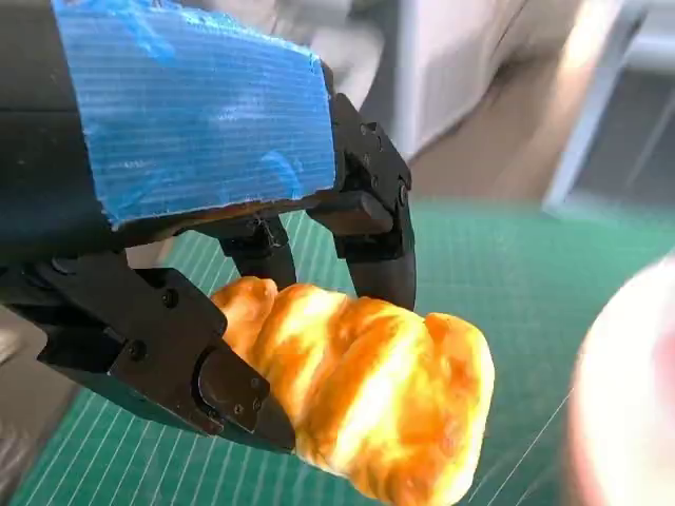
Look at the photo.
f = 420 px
Q1. Could you estimate how far point column 504, row 373 is from the camera?
A1. Around 23.9 cm

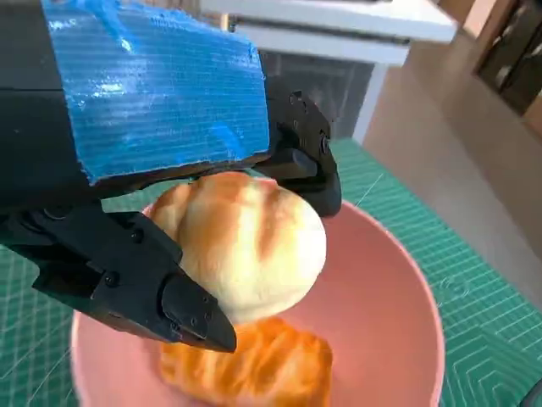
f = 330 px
Q2. Could you estimate how far point column 273, row 333 is from the camera?
A2. Around 20.2 cm

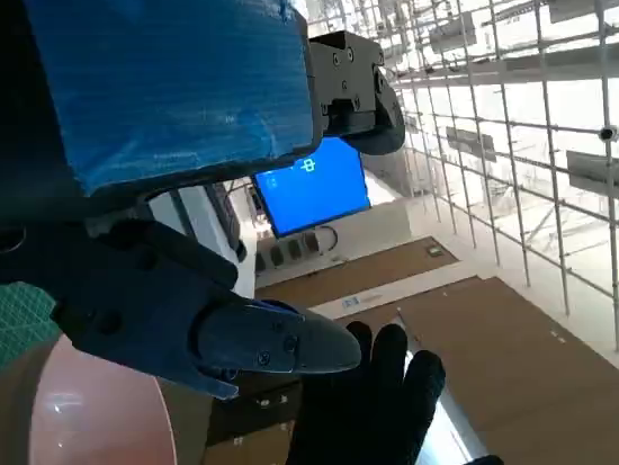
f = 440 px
Q3. Could you estimate how far point column 227, row 247 is from the camera?
A3. Around 131.1 cm

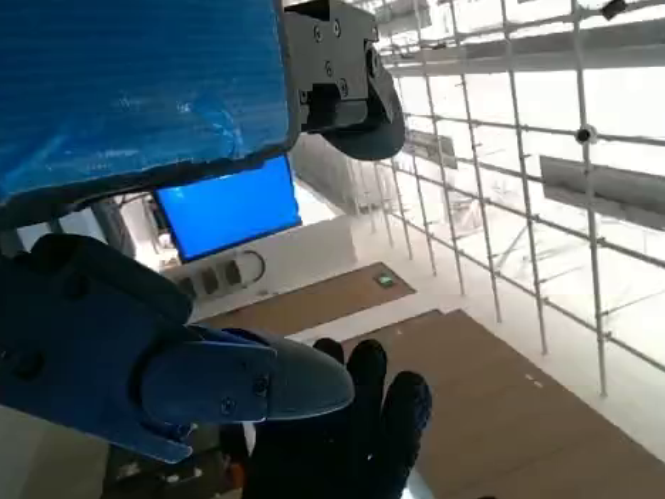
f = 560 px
Q4. Could you estimate how far point column 289, row 285 is from the camera?
A4. Around 477.1 cm

